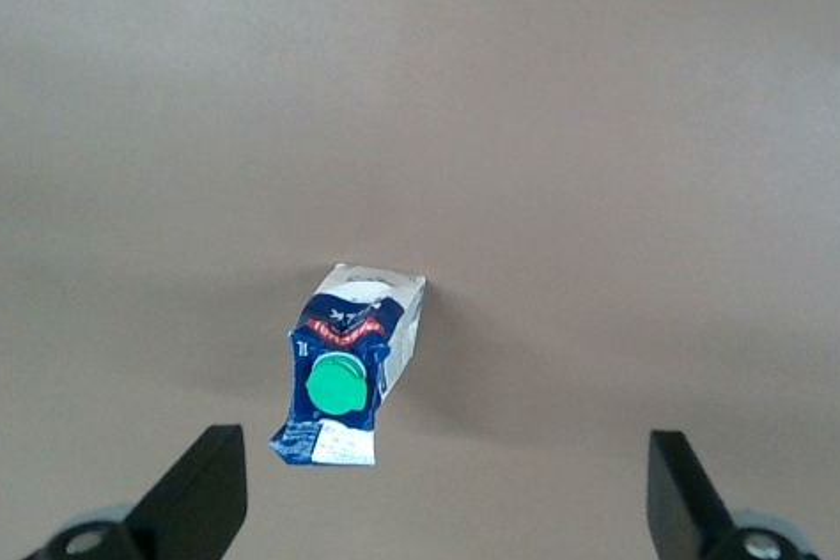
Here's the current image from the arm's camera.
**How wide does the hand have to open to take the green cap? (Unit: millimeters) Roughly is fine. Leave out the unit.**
34

